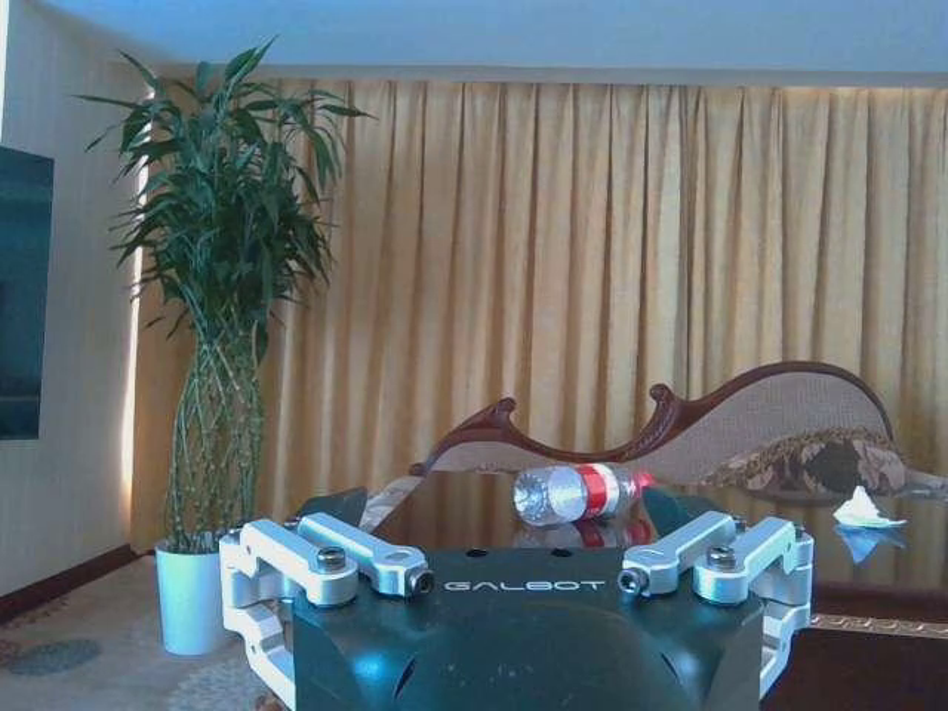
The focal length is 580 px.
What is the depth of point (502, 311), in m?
2.642
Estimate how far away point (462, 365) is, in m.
2.655
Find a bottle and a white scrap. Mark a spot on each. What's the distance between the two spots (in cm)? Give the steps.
Bottle: pixel (578, 493), depth ≈ 65.1 cm
White scrap: pixel (867, 511), depth ≈ 69.5 cm
Gap across the image ≈ 35.8 cm
Depth gap = 69.5 - 65.1 = 4.4 cm
Distance = √(gap across the image² + depth gap²) = √(35.8² + 4.4²) = 36.1 cm
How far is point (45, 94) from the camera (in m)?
2.167
